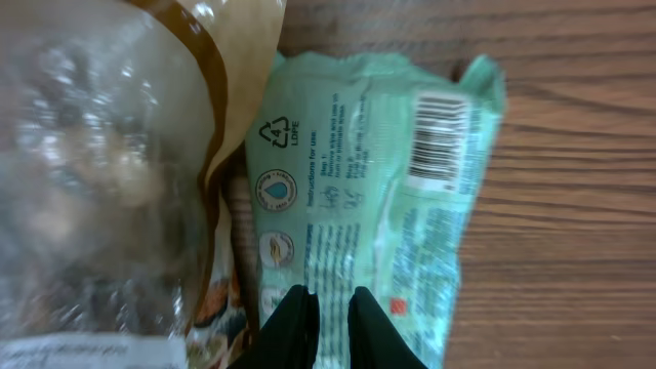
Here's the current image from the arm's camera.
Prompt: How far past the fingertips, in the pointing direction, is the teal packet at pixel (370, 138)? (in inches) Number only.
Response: 0.9

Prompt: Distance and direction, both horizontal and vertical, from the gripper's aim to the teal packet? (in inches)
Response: right by 0.5 and up by 1.6

